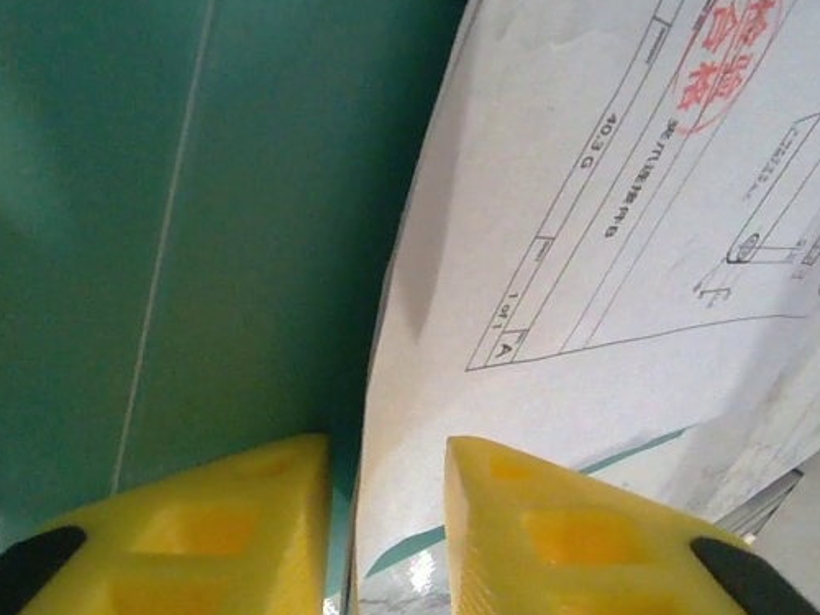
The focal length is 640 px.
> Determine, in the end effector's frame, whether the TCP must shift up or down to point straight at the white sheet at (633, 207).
Move up.
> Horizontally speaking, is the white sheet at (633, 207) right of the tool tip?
yep
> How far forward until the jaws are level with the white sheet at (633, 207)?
The white sheet at (633, 207) is 1.2 inches ahead.
